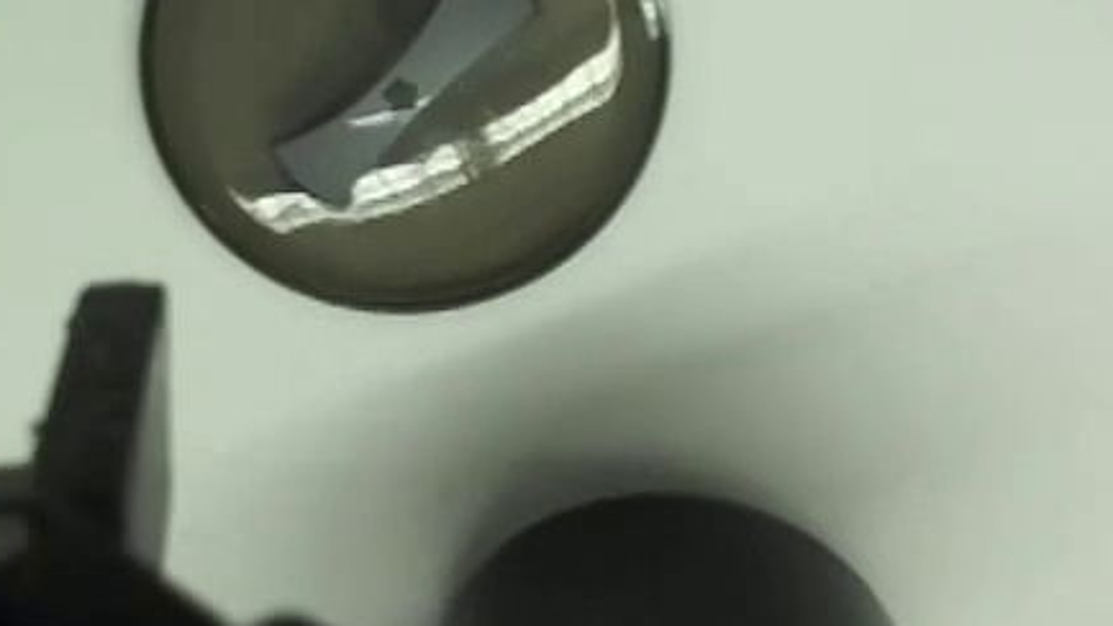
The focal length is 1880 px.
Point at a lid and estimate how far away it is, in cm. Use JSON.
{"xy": [403, 3], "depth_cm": 40.2}
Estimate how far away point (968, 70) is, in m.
0.403
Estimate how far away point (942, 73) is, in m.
0.404
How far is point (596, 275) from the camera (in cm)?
42.4
